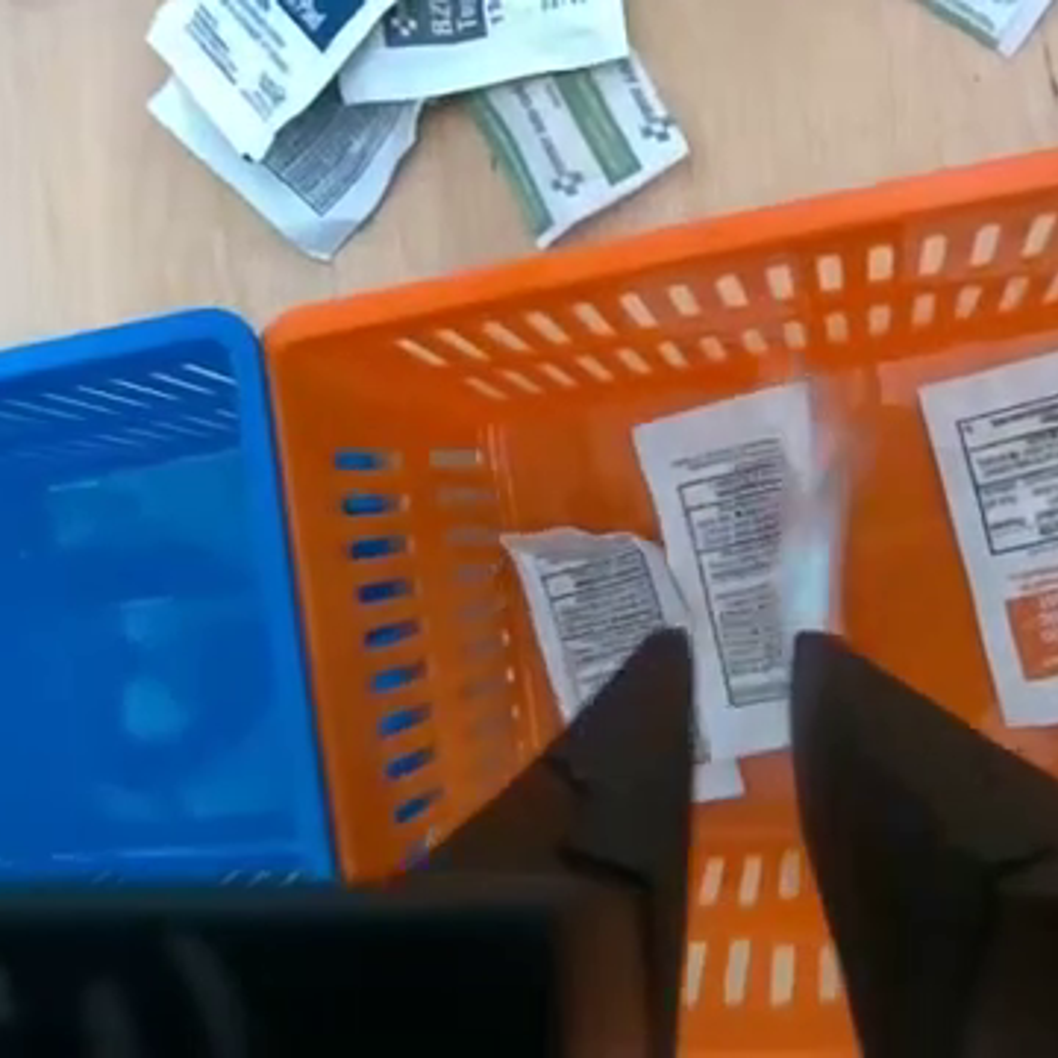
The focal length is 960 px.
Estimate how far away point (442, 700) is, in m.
0.16
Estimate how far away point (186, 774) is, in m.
0.21
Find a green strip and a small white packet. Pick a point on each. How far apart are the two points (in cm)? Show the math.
Green strip: at (603, 136), depth ≈ 17.9 cm
Small white packet: at (395, 69), depth ≈ 18.2 cm
Gap in the image plane ≈ 4.2 cm
Depth gap = 18.2 - 17.9 = 0.3 cm
Straight-line distance = √(gap in the image plane² + depth gap²) = √(4.2² + 0.3²) = 4.2 cm
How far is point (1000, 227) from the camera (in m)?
0.12
